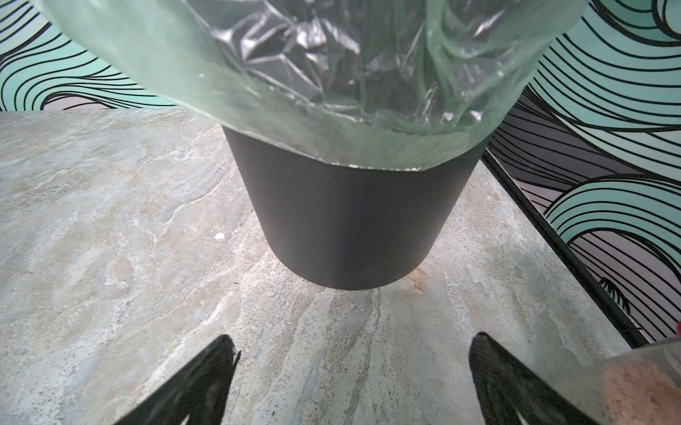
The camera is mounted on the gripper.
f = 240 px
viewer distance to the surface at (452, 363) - 7 in
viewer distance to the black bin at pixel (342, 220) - 5 in
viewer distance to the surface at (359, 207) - 5 in
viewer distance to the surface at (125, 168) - 11 in
